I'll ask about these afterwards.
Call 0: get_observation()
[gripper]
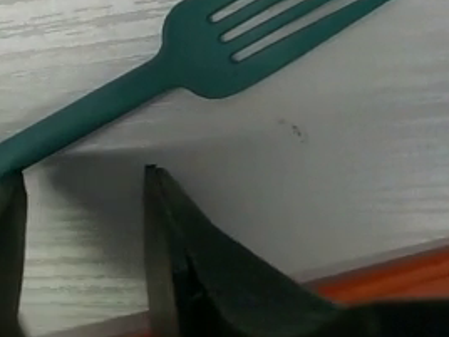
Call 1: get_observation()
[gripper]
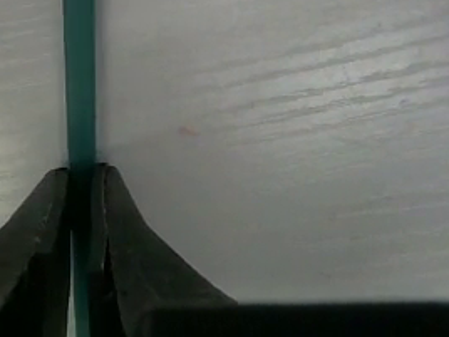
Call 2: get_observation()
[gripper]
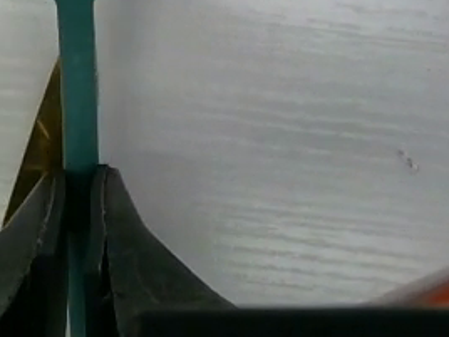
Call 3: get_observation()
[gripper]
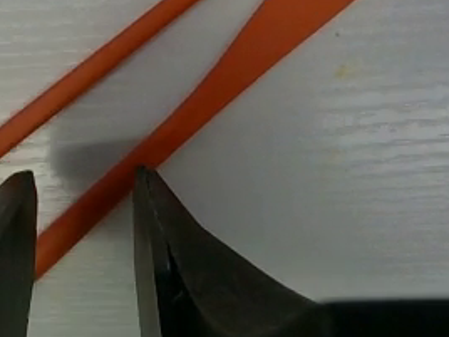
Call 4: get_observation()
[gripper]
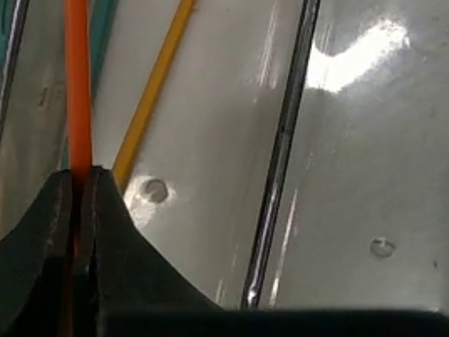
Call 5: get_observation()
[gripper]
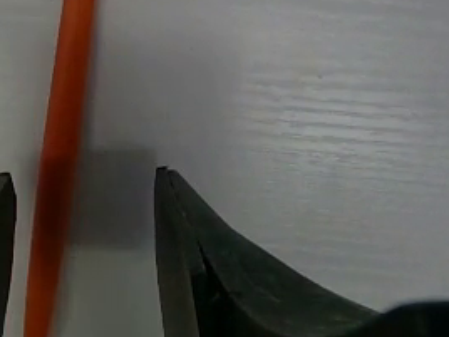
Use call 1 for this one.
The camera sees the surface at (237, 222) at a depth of 16cm.
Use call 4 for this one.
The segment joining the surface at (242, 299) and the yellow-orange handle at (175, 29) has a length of 10cm.
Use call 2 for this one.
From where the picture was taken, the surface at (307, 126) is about 17cm away.
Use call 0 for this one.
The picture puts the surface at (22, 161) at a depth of 15cm.
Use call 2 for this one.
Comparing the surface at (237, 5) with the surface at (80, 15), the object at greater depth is the surface at (237, 5).
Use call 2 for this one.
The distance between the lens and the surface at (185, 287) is 9cm.
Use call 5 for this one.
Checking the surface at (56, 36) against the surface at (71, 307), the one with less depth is the surface at (56, 36).
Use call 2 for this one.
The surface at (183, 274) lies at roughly 9cm from the camera.
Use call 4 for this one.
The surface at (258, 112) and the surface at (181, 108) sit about 3cm from each other.
